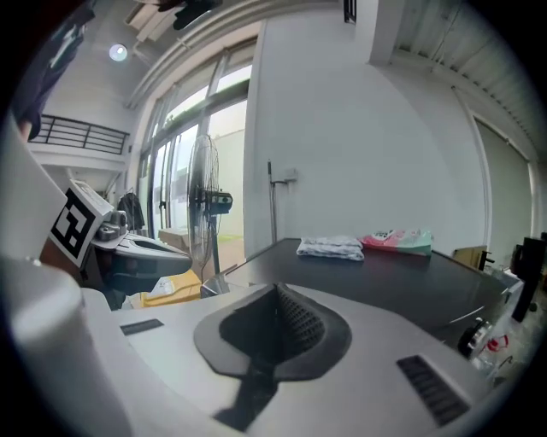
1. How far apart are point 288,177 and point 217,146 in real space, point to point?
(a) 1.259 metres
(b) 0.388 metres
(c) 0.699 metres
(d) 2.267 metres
a
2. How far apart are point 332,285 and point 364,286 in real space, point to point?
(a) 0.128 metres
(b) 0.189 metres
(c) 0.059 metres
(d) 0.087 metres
c
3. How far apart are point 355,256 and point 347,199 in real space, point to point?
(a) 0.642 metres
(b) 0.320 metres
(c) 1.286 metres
a
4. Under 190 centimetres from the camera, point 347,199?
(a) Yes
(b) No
a
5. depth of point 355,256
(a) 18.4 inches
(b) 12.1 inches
b
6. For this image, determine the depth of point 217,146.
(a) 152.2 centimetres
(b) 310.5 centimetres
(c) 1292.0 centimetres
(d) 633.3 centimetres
a
